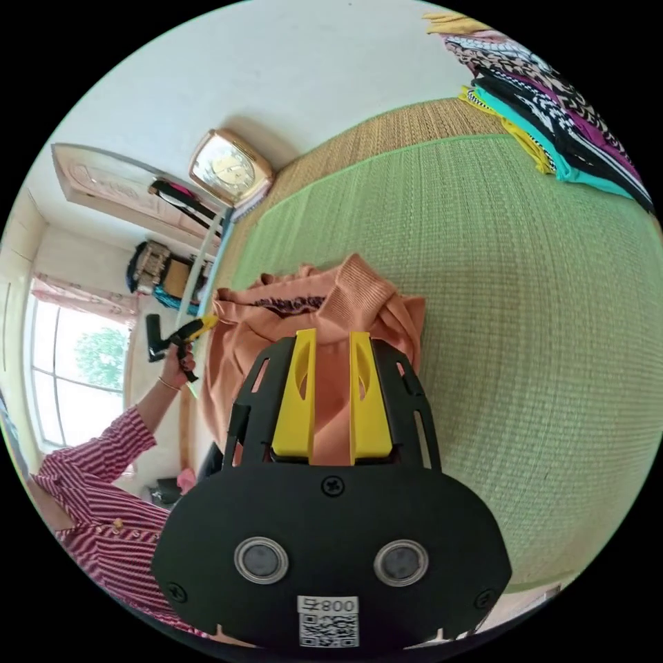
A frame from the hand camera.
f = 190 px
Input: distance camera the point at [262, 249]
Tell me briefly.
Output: 48.9cm, roughly.
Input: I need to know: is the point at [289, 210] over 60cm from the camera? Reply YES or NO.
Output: NO
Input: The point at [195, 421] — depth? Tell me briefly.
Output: Around 210.5cm.
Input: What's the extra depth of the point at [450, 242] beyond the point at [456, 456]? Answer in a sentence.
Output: That's about 4.8cm.
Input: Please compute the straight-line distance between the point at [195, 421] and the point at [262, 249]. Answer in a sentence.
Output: I'd say 271.0cm.
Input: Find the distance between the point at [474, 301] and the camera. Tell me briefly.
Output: Roughly 16.6cm.
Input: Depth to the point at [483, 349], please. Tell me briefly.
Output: Somewhere near 15.3cm.
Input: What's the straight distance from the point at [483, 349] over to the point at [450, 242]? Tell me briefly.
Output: Straight line: 13.2cm.
